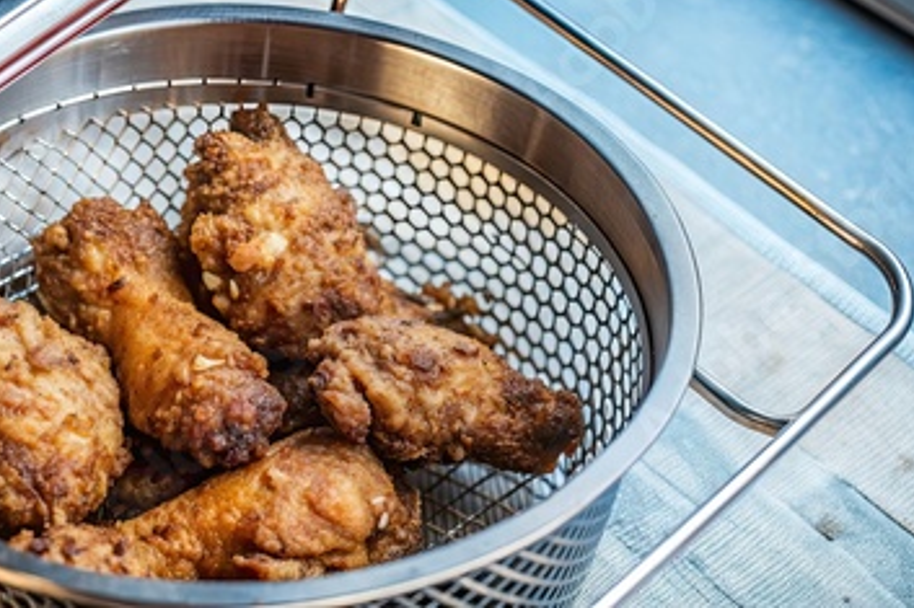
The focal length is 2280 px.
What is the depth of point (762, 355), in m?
0.789
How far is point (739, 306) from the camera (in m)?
0.806
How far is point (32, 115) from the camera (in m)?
0.709
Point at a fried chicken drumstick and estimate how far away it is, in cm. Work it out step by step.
Location: (255, 518)
Opposite edges: (11, 544), (415, 498)
Span in pixels = sqrt((415 - 11)^2 + (544 - 498)^2) = 407 px
Physical span: about 11.0 cm
Distance from the camera = focal length * physical span / span in pixels = 2280 * 11.0 / 407 = 61.6 cm
